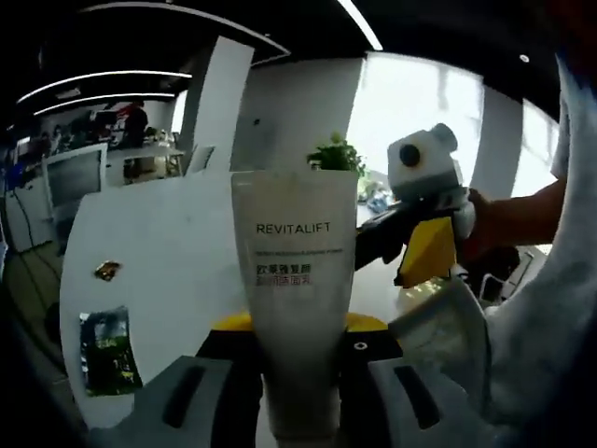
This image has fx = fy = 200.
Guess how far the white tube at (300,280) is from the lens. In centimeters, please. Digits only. 7.0
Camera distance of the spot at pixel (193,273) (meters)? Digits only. 0.350
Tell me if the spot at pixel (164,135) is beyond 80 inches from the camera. Yes.
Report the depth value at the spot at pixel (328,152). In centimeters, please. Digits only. 114.5
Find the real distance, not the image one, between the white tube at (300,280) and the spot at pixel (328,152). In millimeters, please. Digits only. 1177
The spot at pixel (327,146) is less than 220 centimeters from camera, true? Yes.
